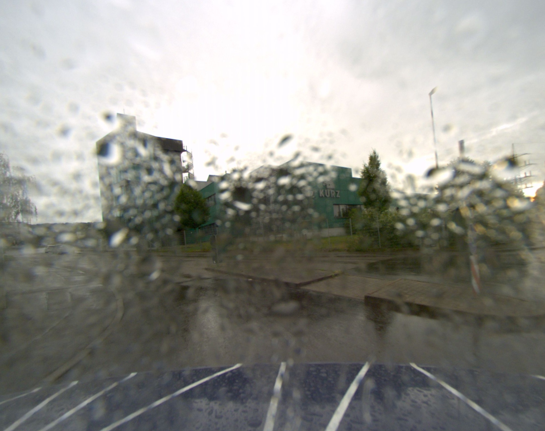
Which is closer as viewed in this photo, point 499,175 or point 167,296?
point 167,296

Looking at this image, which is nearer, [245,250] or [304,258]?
[304,258]

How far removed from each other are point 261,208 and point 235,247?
5520 millimetres

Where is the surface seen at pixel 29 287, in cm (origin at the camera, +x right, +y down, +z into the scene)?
(-816, 245, 870)

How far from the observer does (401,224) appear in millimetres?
16295

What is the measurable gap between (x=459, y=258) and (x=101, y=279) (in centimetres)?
2036

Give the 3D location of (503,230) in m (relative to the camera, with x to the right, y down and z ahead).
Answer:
(16.67, 1.10, 17.16)

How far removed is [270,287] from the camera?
24.6 feet

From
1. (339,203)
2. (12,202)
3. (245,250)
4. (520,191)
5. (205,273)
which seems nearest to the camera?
(205,273)

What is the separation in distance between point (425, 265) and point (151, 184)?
47.6 meters

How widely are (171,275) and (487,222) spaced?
21395 millimetres

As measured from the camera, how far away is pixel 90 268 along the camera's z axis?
16018 millimetres

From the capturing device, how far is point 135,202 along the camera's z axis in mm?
46537

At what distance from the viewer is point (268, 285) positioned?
7661mm

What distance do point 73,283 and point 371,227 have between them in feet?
51.7

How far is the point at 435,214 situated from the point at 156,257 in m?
22.8

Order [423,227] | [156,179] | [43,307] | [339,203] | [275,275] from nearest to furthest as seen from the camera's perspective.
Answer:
[43,307], [275,275], [423,227], [339,203], [156,179]

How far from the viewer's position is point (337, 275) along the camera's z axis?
837 centimetres

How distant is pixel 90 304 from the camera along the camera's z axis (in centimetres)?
606

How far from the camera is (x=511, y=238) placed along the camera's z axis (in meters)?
17.8

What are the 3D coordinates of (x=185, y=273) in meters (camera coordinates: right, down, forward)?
(-3.91, 2.63, 11.44)

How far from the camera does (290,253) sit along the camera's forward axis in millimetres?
17761

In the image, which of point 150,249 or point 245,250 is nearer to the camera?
point 245,250
